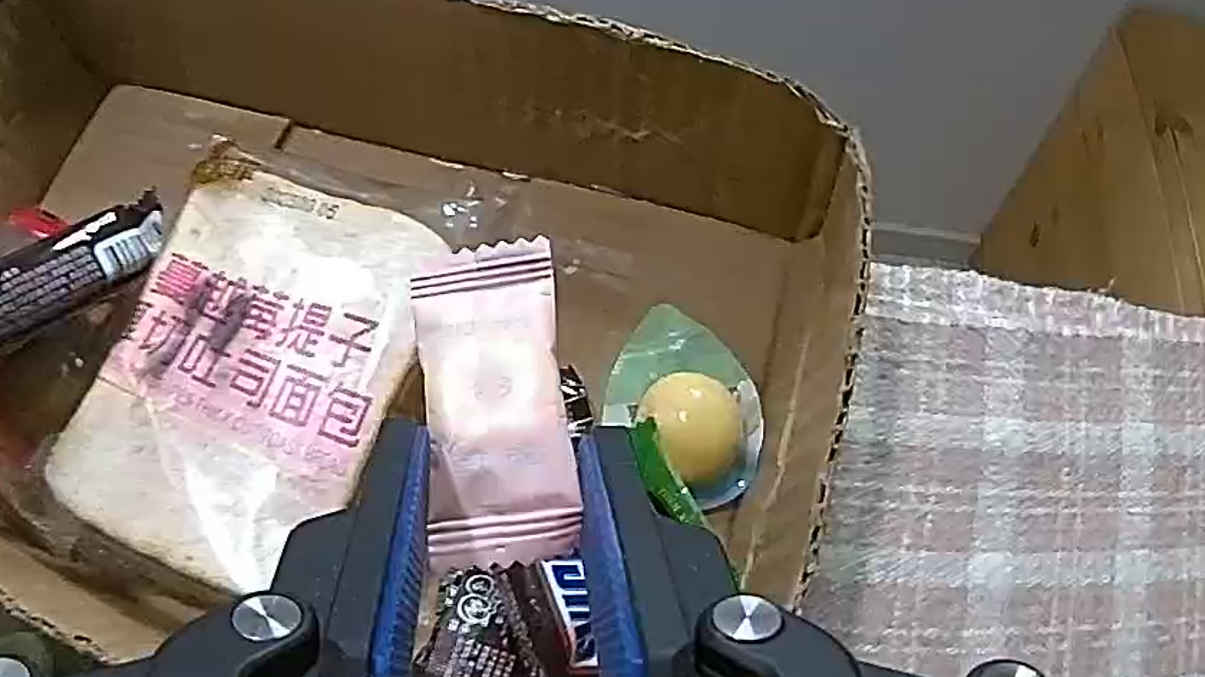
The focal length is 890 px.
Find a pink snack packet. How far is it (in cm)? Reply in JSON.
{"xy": [507, 499], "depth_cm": 12.1}
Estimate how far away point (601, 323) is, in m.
0.235
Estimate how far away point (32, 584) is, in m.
0.174
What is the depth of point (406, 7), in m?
0.228
